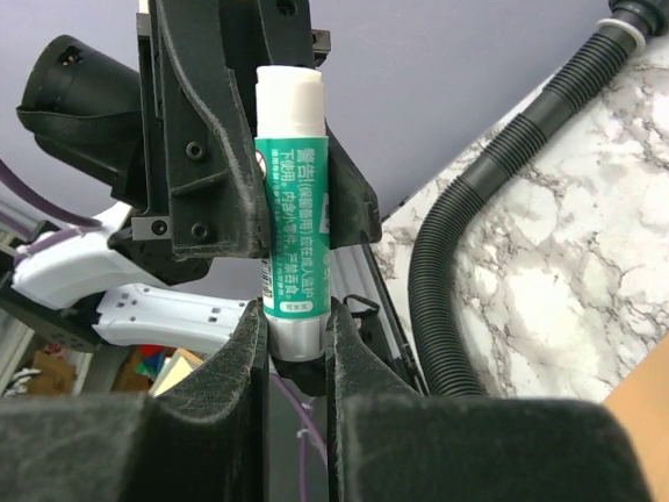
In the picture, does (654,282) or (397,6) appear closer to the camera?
(654,282)

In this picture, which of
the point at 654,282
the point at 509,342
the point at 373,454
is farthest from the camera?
the point at 509,342

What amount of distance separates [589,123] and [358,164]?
0.303 metres

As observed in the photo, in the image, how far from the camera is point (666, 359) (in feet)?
1.101

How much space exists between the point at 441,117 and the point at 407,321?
11.99 inches

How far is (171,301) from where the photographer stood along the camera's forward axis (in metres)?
0.457

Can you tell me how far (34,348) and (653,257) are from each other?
2576 millimetres

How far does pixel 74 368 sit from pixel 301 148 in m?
2.499

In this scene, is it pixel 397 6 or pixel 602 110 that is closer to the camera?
pixel 602 110

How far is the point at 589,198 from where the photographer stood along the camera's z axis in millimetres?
456

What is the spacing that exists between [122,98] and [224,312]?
245 millimetres

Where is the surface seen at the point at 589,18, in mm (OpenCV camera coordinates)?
(337, -308, 605)

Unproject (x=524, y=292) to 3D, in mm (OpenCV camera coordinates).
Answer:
(188, 41, 452)

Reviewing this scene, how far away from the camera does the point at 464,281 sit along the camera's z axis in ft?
1.689

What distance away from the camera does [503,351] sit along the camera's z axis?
0.435 metres

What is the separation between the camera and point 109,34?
0.502m

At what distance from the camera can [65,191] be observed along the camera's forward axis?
0.612m

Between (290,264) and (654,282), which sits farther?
(654,282)

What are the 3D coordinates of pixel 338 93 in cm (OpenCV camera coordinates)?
(0.5, -21.3, 61.7)

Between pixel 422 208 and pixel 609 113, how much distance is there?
0.244 m

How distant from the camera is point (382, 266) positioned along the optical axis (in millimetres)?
633

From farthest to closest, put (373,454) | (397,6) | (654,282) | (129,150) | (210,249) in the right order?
(397,6)
(654,282)
(129,150)
(210,249)
(373,454)

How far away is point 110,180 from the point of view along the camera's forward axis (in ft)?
0.869
